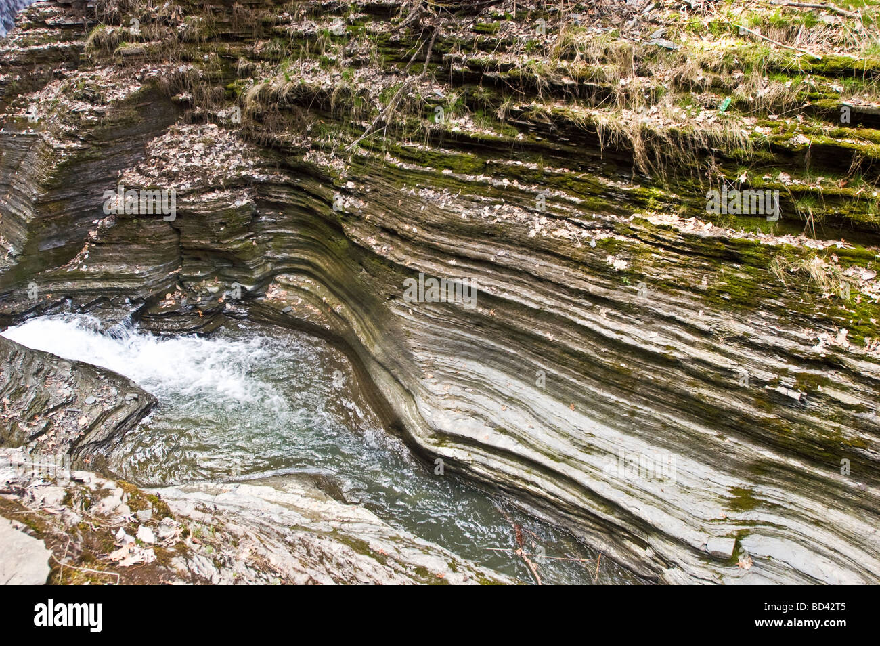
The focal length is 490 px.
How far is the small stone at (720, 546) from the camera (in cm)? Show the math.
Endpoints: (705, 548), (735, 548)
Physical size ~ 25.3 cm
Apparent size = 735 - 705 = 30 px
Distance from the camera = focal length * physical size / apparent size = 490 * 25.3 / 30 = 413.2 cm
